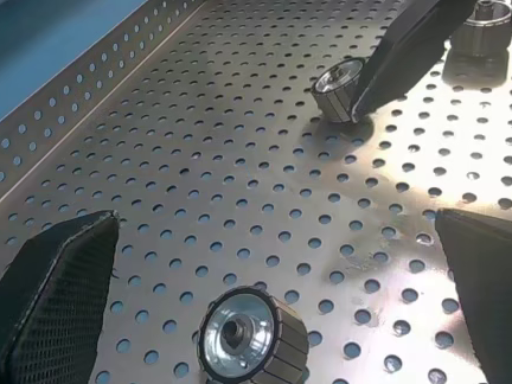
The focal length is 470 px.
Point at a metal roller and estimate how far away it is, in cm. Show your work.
Location: (254, 337)
Endpoints: (204, 320), (303, 369)
Span in pixels = √((303 - 204)² + (369 - 320)²) = 110 px
True span ≈ 4.0 cm
Depth = focal length × true span / span in pixels = 470 × 4.0 / 110 = 17.1 cm
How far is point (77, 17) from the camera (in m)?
0.502
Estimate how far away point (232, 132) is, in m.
0.293
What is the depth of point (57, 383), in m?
0.071
